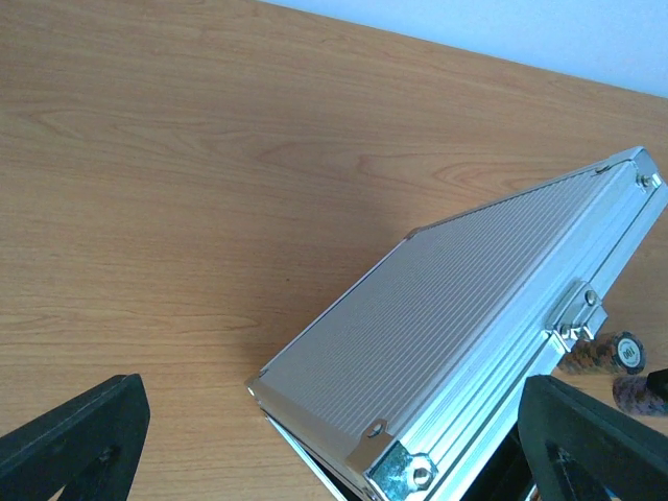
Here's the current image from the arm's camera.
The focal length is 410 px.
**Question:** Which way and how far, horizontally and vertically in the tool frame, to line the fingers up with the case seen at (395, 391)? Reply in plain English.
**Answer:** You'd move 0.9 in right and 1.4 in down.

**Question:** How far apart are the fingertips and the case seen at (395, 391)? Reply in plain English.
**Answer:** Close to 2.3 in.

